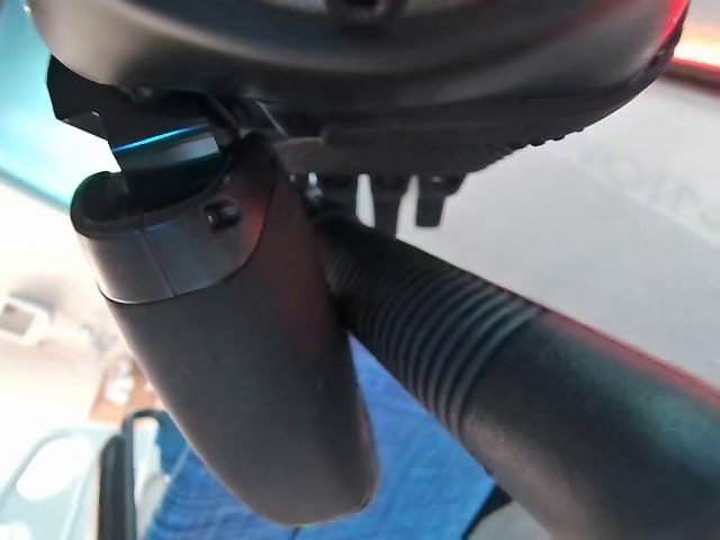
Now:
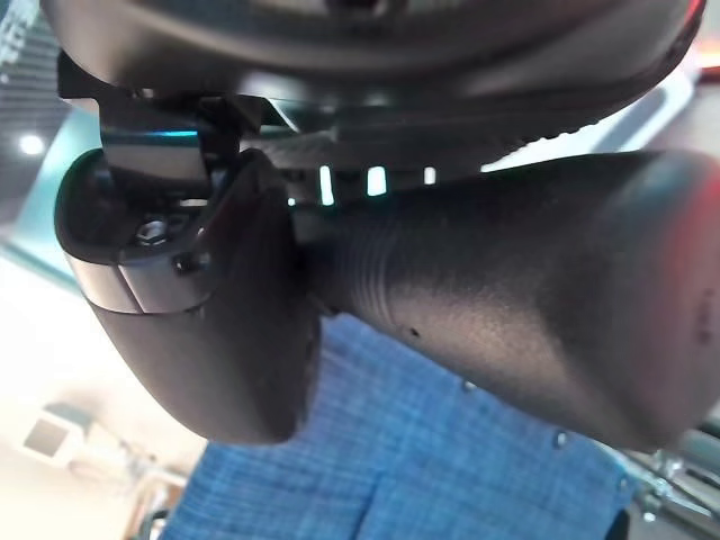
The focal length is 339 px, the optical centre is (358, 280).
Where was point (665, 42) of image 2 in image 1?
on the gripper
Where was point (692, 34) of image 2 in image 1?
on the gripper
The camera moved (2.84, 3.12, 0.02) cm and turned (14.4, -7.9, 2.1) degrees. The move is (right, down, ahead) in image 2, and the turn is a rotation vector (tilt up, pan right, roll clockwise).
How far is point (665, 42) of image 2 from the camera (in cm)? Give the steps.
Same point in image 1: it moves with the camera, so can't triangulate
Depth ~ 4.4 cm
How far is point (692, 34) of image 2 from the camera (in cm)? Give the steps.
Same point in image 1: it moves with the camera, so can't triangulate
Depth ~ 4.5 cm
